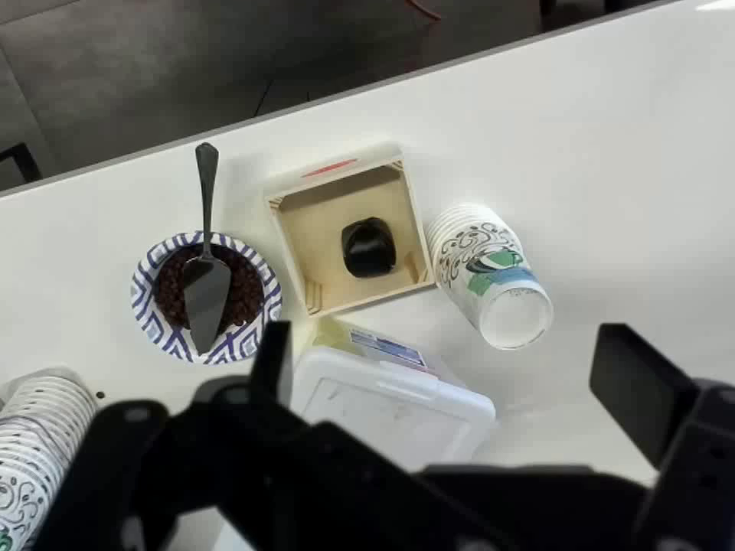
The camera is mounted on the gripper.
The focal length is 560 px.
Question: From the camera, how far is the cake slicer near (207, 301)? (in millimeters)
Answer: It's 554 mm away.

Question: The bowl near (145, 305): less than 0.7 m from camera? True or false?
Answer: true

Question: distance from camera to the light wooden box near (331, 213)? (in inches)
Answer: The light wooden box near (331, 213) sits about 22.2 in away.

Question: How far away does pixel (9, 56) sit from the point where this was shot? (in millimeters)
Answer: The camera is 1271 mm from pixel (9, 56).

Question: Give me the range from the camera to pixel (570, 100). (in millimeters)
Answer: It's about 547 mm away.

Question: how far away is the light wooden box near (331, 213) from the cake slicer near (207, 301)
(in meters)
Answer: Somewhere around 0.152 m.

